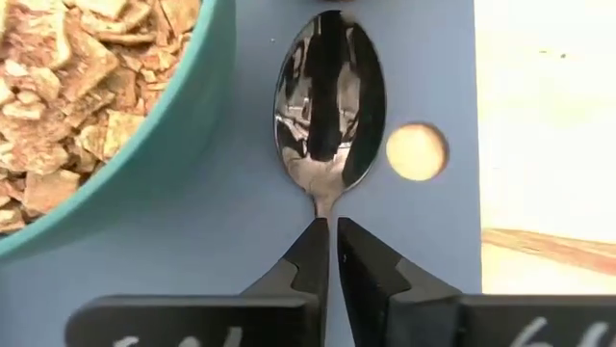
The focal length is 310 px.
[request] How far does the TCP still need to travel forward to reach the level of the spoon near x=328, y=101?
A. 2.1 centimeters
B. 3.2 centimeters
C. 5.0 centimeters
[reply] A
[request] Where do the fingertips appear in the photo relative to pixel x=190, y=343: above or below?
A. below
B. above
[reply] B
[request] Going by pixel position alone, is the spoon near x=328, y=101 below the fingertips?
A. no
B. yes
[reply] A
